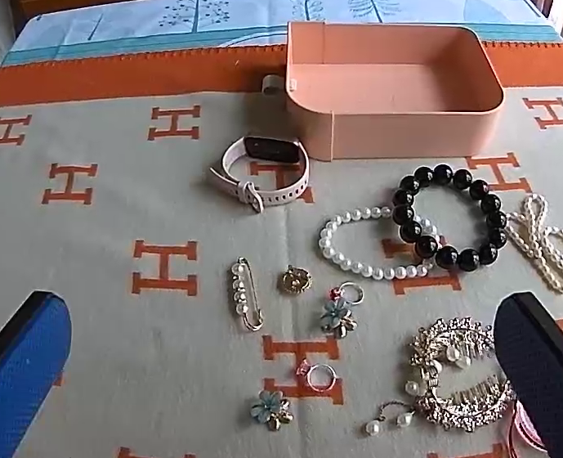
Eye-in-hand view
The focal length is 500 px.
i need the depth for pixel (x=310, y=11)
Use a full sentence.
The depth of pixel (x=310, y=11) is 21.3 in.
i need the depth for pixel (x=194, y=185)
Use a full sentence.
The depth of pixel (x=194, y=185) is 15.2 in.
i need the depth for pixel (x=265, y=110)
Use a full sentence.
The depth of pixel (x=265, y=110) is 17.1 in.
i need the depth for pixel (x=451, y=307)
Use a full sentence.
The depth of pixel (x=451, y=307) is 12.3 in.
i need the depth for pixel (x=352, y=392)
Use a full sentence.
The depth of pixel (x=352, y=392) is 11.2 in.
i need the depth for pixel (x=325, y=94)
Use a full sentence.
The depth of pixel (x=325, y=94) is 17.4 in.
